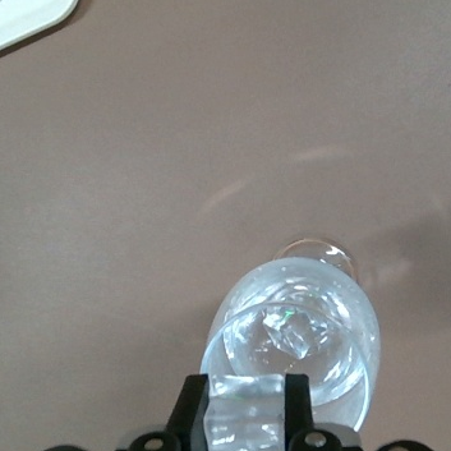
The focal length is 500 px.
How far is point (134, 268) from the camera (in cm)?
39.0
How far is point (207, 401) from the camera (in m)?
0.147
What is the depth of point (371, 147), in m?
0.362
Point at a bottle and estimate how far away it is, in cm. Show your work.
Position in the image: (297, 316)
Edge pixels: (204, 354), (378, 350)
Size in the image = sqrt((378 - 204)**2 + (354 - 350)**2) = 174 px
Real size ~ 6.8 cm
Depth = focal length * real size / size in the image = 500 * 6.8 / 174 = 19.5 cm
